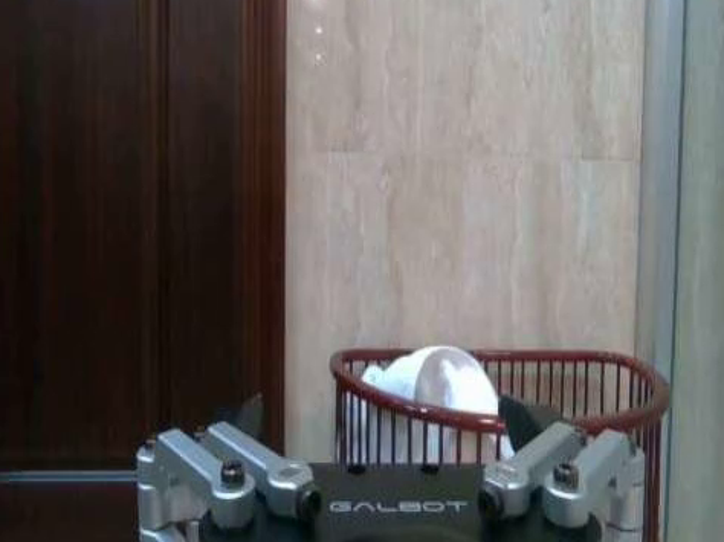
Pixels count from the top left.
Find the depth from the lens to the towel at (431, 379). 50.6 centimetres
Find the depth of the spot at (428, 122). 66.6 centimetres
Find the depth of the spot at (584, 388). 68.0 centimetres
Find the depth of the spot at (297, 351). 67.0 centimetres
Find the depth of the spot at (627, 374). 66.1 centimetres
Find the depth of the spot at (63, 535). 77.0 centimetres
